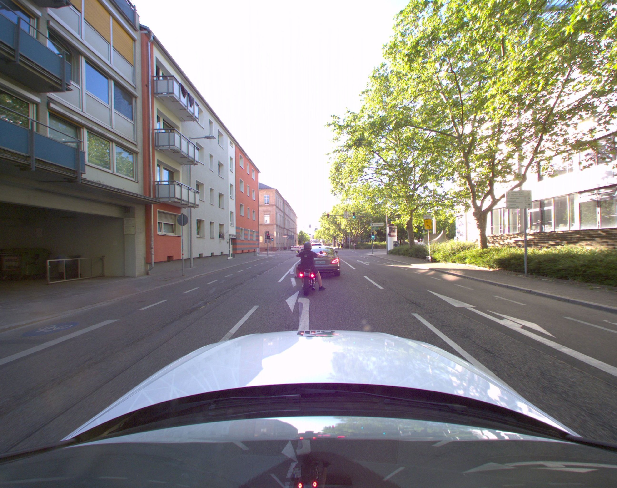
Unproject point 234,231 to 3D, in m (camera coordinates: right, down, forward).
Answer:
(-8.17, -1.13, 24.22)

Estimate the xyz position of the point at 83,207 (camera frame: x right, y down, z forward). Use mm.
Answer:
(-9152, -1384, 9205)

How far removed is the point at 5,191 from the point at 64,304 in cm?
383

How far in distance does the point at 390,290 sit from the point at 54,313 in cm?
917

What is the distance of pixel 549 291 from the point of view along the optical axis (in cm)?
696

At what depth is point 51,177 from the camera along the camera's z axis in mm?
6796

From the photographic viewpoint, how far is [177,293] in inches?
317

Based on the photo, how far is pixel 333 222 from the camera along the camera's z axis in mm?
72950

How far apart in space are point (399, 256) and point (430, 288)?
16206 mm

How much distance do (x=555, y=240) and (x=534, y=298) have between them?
14.0 m

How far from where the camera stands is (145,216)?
38.5ft

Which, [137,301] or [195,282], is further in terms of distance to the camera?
[195,282]

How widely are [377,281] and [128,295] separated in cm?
902

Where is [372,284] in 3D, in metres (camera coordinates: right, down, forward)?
(2.21, 1.54, 8.52)

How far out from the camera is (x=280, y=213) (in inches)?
2268

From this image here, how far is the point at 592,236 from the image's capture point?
1395 cm

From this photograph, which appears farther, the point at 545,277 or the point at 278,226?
the point at 278,226

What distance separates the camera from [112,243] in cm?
1129

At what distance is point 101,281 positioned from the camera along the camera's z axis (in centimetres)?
995

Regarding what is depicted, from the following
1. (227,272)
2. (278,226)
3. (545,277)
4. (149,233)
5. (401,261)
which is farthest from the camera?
(278,226)

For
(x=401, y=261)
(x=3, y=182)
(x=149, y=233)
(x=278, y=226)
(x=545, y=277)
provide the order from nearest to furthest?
(x=3, y=182) < (x=545, y=277) < (x=149, y=233) < (x=401, y=261) < (x=278, y=226)

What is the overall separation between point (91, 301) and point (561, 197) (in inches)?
1528

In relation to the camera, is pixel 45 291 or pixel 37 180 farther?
pixel 45 291
